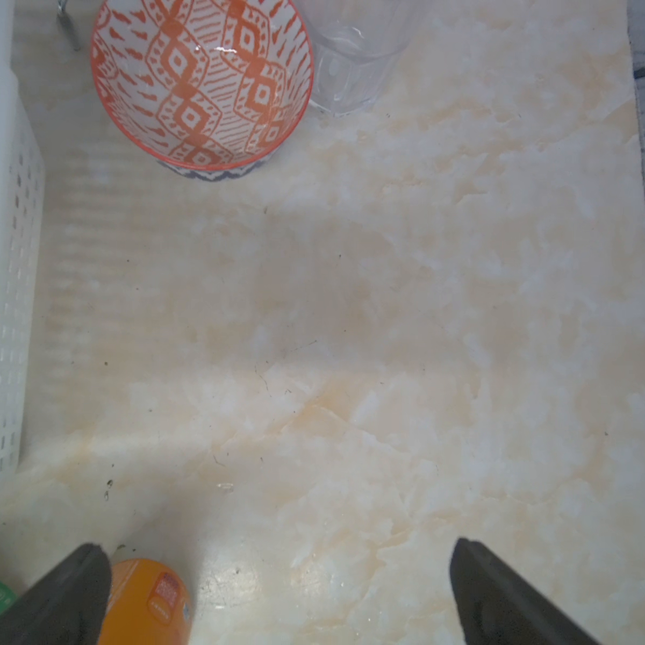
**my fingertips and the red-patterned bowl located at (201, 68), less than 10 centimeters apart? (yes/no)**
No.

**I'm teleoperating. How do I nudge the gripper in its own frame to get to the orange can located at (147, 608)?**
Left: 6.8 centimeters; down: 10.2 centimeters; forward: 4.1 centimeters.

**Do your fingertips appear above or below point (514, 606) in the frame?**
Above.

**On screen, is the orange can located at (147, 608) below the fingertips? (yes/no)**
Yes.

